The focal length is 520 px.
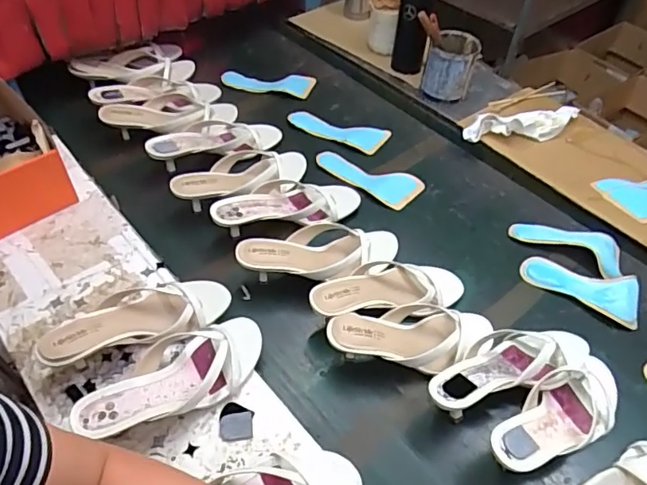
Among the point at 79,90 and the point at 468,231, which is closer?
the point at 468,231

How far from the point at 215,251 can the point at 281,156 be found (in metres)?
0.253

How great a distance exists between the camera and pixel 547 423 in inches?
24.79

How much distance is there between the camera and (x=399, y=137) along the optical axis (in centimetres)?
107.5

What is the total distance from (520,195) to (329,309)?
492 mm

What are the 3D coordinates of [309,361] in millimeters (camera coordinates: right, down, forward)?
(-20, 164, 718)

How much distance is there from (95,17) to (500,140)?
80.4cm

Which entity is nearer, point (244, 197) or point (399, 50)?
point (244, 197)

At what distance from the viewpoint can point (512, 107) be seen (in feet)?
3.793

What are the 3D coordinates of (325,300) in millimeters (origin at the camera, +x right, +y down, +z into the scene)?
(2, 79, 699)

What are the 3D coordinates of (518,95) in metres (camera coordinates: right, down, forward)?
(0.447, -0.337, 1.195)

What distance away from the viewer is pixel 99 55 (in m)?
1.107

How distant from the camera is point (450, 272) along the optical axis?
811 millimetres

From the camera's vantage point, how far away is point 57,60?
99.9 cm

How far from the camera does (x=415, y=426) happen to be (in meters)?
0.665

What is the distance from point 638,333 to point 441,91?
61.6 centimetres

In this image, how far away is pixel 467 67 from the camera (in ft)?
3.547

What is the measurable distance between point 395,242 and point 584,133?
55.2 centimetres

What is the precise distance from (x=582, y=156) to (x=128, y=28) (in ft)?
3.079

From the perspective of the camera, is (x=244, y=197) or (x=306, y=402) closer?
(x=306, y=402)

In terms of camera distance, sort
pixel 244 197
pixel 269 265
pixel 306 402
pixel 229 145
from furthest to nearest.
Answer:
pixel 229 145, pixel 244 197, pixel 269 265, pixel 306 402

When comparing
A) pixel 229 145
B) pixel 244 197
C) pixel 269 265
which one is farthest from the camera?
pixel 229 145

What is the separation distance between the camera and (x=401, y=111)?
3.735ft
